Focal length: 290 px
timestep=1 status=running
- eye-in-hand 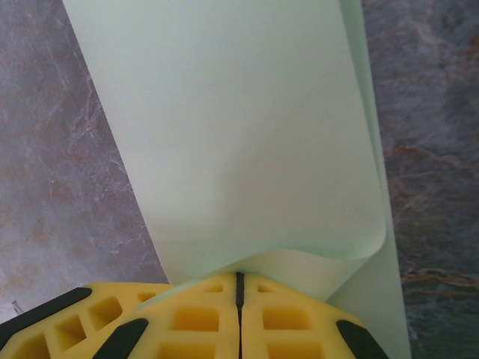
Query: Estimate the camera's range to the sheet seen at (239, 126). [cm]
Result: 7.7 centimeters.
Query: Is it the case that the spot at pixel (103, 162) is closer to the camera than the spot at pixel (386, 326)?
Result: No.
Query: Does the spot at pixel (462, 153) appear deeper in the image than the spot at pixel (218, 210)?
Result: No.
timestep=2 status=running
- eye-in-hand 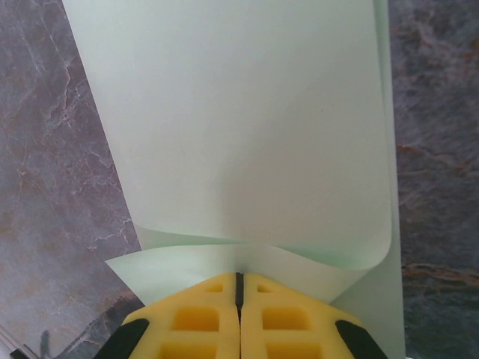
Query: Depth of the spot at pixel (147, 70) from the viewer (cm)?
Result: 8.7 centimeters.
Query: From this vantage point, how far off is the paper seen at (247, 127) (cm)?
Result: 7.4 centimeters.
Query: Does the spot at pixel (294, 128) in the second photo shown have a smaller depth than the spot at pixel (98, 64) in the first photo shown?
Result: Yes.
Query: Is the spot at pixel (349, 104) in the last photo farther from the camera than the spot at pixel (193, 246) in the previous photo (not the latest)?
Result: No.
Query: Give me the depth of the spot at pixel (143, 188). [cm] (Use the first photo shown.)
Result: 11.7 centimeters.
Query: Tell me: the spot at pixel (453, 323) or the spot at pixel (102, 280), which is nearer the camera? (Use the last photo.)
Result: The spot at pixel (453, 323).
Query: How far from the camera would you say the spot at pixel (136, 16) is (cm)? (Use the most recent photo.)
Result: 8.3 centimeters.
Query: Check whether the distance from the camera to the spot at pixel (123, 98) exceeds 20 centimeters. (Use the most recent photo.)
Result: No.
